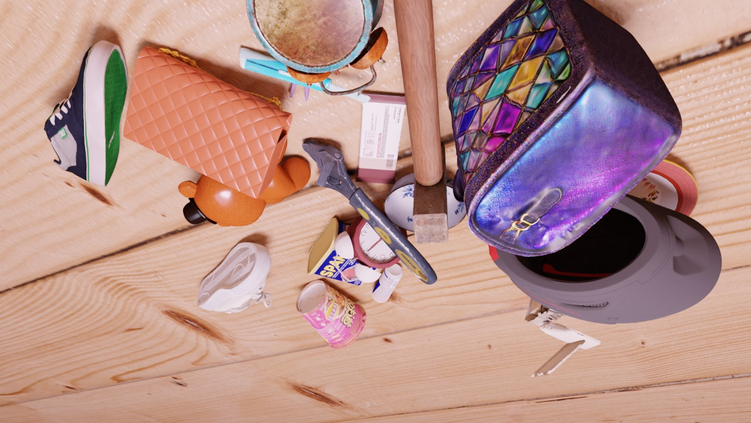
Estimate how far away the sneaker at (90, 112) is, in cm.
63.2
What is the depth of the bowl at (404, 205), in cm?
74.5
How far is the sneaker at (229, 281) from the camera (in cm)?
93.2
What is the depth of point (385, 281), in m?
0.936
